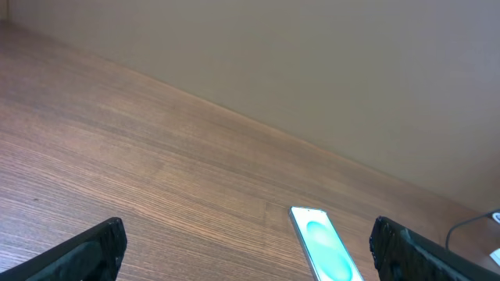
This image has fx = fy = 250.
Sideways distance, fingertips to the phone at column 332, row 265, in centimeters? Round it. Answer: right by 11
How far ahead of your fingertips is the phone, counting only the way the gripper faces, in centimeters? Round it. Just the number. Answer: 15
